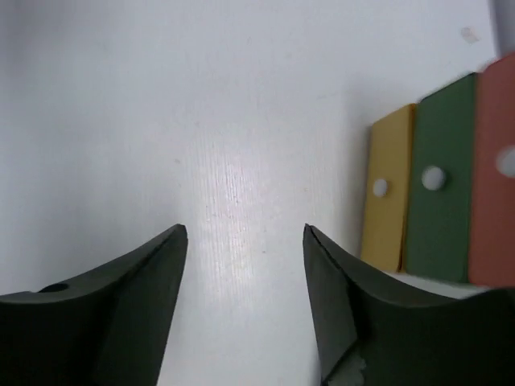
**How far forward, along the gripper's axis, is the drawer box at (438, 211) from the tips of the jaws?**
8.7 cm.

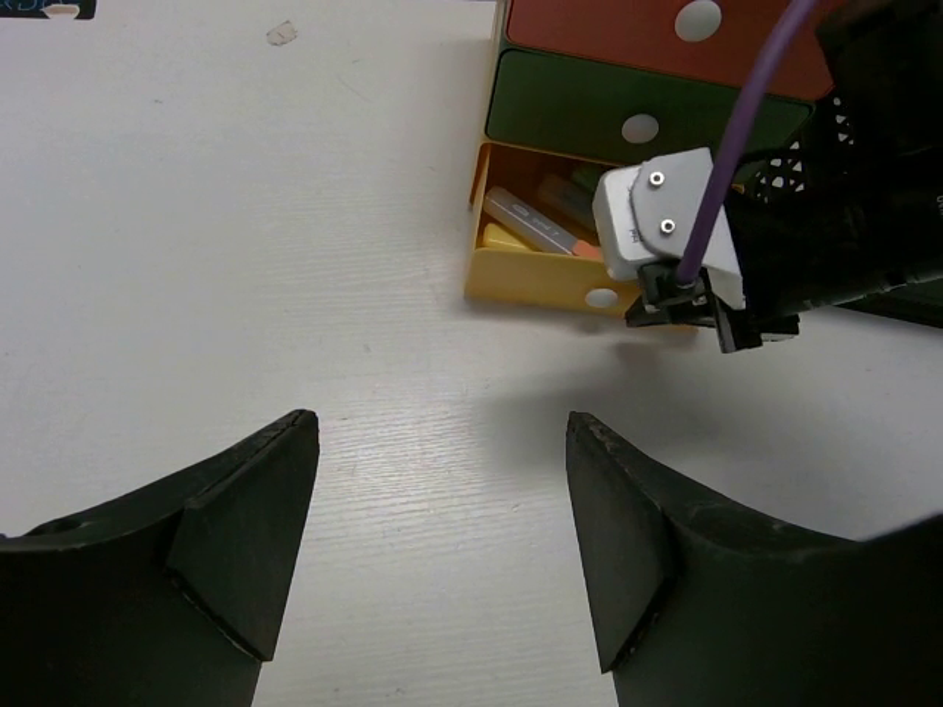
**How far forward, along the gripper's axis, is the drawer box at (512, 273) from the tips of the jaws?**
21.0 cm.

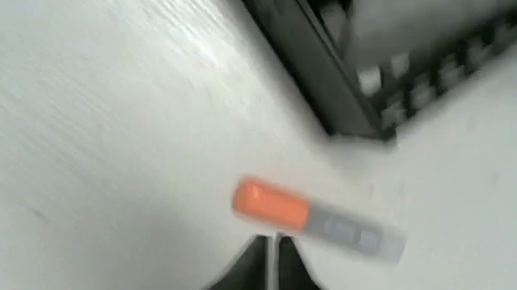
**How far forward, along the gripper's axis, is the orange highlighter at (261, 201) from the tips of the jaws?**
11.1 cm.

